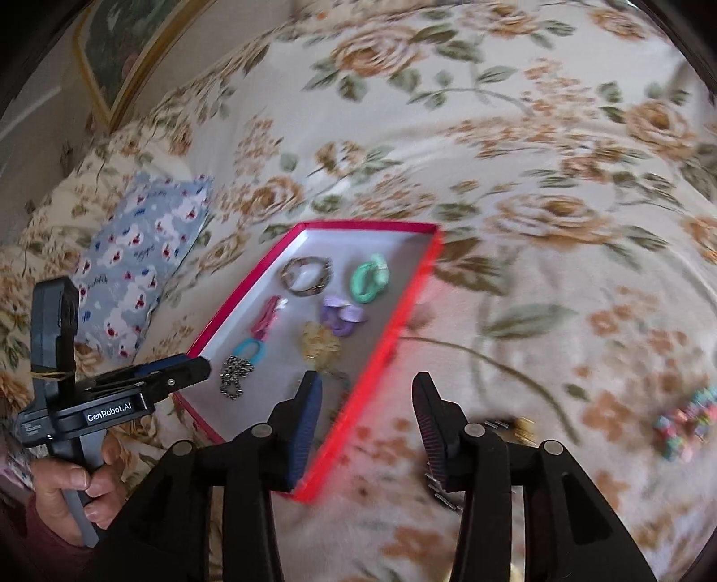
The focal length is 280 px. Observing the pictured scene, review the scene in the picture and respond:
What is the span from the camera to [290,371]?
0.777ft

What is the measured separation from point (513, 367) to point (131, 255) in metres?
0.70

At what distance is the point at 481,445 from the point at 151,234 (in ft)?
2.36

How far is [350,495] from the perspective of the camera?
0.15 meters

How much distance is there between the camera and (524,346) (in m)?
0.17

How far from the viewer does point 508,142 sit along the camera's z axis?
354 millimetres

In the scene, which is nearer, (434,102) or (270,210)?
(434,102)

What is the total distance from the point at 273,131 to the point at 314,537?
0.64 m

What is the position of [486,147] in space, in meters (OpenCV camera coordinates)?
(0.204, -0.268, 0.370)

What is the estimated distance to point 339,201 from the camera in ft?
1.49

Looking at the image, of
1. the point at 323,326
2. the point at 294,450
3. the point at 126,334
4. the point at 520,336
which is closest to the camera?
the point at 294,450

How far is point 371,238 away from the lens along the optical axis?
1.069 feet

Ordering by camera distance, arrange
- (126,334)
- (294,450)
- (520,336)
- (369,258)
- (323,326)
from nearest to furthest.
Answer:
1. (294,450)
2. (520,336)
3. (323,326)
4. (369,258)
5. (126,334)

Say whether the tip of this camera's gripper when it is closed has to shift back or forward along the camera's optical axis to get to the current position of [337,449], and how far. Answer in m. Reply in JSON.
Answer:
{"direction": "forward", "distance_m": 0.039}

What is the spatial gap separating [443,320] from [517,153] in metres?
0.33

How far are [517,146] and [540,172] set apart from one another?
0.09 metres

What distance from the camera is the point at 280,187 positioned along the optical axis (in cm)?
51.7

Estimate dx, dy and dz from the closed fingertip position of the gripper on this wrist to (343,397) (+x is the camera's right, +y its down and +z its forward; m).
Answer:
(-0.017, 0.031, 0.071)

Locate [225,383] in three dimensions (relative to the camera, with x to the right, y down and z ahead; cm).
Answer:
(-13.9, 7.6, 24.6)

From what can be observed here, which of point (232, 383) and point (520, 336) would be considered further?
point (232, 383)

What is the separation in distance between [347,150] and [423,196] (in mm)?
204

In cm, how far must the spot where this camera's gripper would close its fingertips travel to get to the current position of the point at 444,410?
4.9

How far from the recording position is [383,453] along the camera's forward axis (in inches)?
6.36

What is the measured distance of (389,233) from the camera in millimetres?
310

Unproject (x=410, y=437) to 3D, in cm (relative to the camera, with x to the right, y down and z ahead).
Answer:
(3.0, 8.3, 16.3)

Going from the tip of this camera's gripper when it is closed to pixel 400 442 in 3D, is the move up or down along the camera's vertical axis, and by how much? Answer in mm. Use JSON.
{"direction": "down", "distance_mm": 51}
